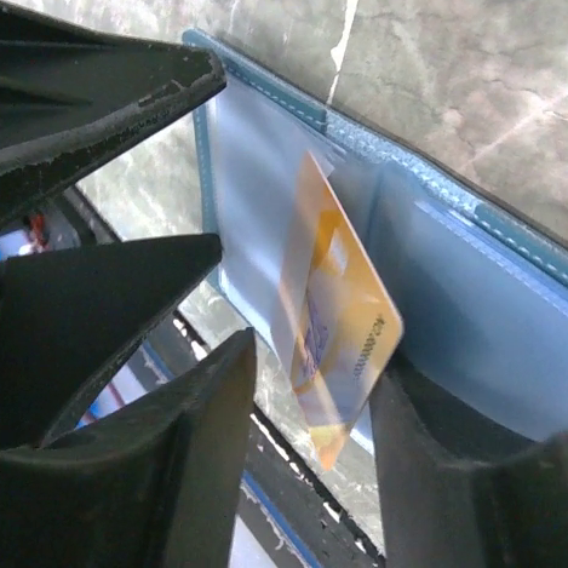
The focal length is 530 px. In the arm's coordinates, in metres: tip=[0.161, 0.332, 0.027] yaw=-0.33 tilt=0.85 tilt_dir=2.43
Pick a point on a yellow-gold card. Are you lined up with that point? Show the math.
Yellow-gold card: at (340, 314)
Where the gripper would land, going straight down: (315, 337)
Gap right in the picture: about 0.012 m
Gap up in the picture: about 0.016 m
Picture right, in the arm's axes = (cos(yaw), sin(yaw)) = (cos(-0.33), sin(-0.33)) = (0.946, -0.324)
Picture up, in the arm's axes = (-sin(yaw), cos(yaw)) = (0.324, 0.946)
Move = gap right * picture right + gap up * picture up = 0.012 * (0.946, -0.324) + 0.016 * (0.324, 0.946) = (0.017, 0.011) m
Goal = tip + move = (0.161, 0.332) + (0.017, 0.011) = (0.178, 0.343) m
Length of the move = sqrt(0.017^2 + 0.011^2) = 0.02025 m
Lined up (within 0.02 m)? 0.02025 >= 0.02, so no
